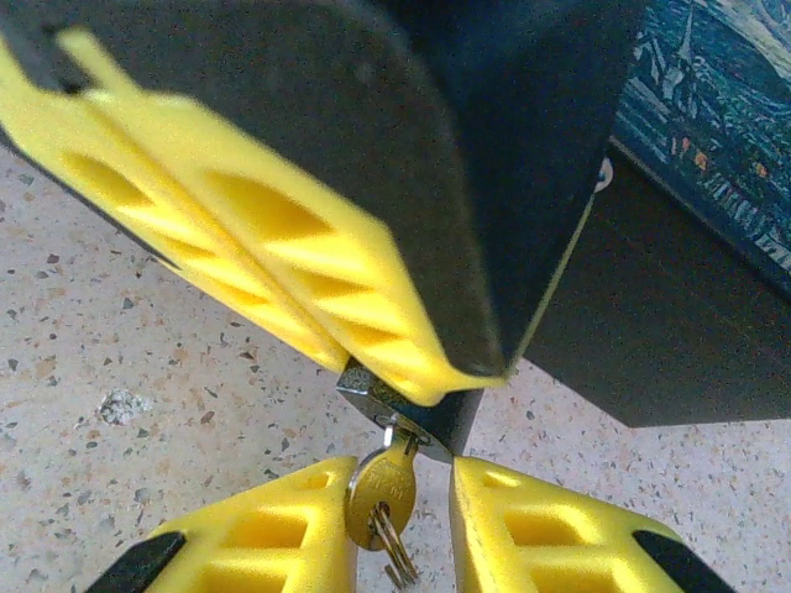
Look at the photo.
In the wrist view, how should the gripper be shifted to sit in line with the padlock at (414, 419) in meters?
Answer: Right: 0.002 m / up: 0.018 m.
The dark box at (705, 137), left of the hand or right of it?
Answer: Right.
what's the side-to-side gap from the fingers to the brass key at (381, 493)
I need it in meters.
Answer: Left: 0.004 m.
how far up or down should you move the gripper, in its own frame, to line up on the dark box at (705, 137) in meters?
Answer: Up: 0.058 m.
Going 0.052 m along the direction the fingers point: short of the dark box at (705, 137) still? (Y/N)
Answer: N.
